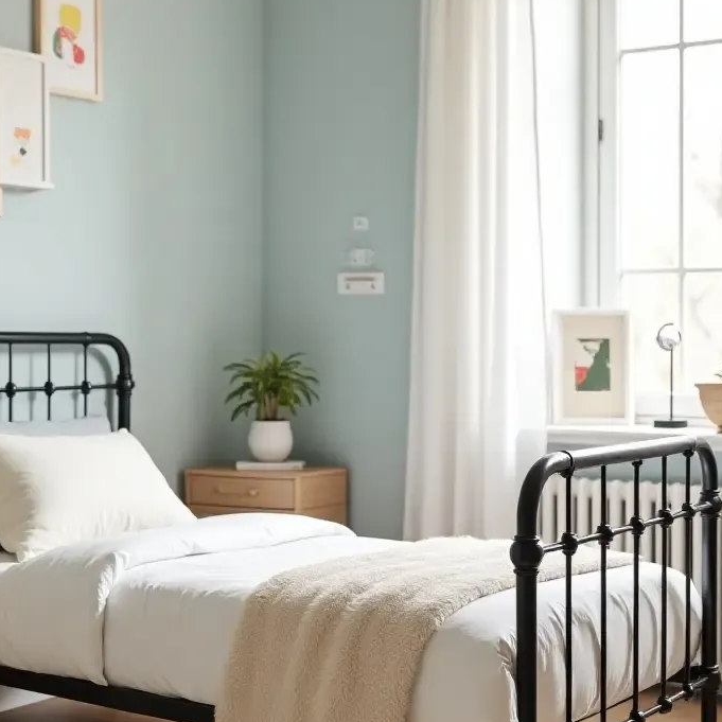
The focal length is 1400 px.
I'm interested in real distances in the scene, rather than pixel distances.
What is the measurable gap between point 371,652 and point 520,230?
81.0 inches

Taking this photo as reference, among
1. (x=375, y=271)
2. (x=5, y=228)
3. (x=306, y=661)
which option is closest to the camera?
(x=306, y=661)

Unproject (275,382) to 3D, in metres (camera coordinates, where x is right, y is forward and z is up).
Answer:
(-0.29, 4.66, -0.07)

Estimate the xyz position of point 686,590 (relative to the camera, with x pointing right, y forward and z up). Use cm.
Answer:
(75, 324, -53)

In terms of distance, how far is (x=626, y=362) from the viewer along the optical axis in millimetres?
4474

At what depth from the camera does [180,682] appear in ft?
9.79

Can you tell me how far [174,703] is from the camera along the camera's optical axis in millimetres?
3016

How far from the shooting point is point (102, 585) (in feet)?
10.3

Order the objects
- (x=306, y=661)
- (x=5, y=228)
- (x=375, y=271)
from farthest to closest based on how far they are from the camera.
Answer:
1. (x=375, y=271)
2. (x=5, y=228)
3. (x=306, y=661)

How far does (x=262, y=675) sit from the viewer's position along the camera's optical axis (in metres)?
2.81

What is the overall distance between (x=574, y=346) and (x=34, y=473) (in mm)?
1825

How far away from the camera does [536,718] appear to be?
2597 millimetres

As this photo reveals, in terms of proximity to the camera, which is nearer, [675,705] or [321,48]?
[675,705]

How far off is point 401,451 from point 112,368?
3.31 ft

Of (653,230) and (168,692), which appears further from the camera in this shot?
(653,230)

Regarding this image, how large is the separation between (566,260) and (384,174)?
68 centimetres

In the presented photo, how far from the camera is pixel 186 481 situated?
4635 millimetres

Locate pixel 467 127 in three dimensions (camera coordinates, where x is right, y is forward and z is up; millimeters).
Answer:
(333, 4451, 734)

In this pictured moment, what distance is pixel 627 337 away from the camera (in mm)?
4476

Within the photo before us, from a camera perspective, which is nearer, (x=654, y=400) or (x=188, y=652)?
(x=188, y=652)

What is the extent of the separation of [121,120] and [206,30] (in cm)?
55

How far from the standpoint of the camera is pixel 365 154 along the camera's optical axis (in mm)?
4804

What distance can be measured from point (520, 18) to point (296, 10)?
2.95 feet
